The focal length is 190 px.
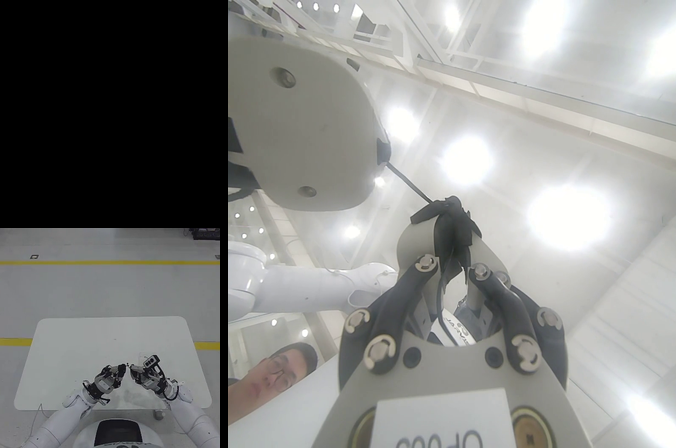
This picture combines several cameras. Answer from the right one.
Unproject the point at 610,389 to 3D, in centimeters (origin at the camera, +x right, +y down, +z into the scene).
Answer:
(348.1, 362.9, 406.2)

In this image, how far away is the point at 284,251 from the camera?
6156mm

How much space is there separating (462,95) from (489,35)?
4.778ft

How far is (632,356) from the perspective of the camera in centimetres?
403.8

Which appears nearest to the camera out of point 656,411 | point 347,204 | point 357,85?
point 357,85

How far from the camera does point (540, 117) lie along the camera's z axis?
458.9 cm

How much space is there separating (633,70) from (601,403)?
23.408ft

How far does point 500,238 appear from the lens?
5394mm

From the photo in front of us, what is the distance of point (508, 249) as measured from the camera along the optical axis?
535.1cm

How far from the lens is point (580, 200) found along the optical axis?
4658 millimetres

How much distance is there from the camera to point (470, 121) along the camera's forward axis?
5.362m

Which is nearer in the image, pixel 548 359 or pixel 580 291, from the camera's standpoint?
pixel 548 359

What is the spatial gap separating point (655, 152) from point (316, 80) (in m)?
6.180

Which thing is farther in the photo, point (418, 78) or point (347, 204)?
point (418, 78)

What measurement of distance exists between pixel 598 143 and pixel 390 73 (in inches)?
231.91

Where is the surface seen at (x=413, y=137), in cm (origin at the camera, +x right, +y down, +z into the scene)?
(-107.4, -246.5, 540.3)

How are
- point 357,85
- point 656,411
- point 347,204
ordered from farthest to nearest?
point 656,411 > point 347,204 > point 357,85

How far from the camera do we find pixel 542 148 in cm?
467.0

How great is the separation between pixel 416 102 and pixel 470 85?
1.600 m

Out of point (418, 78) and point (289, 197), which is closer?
point (289, 197)

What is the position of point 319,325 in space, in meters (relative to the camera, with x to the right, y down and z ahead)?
(-3.566, 2.741, 5.283)

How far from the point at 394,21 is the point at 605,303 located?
797.3 cm

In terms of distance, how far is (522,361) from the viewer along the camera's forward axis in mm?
60
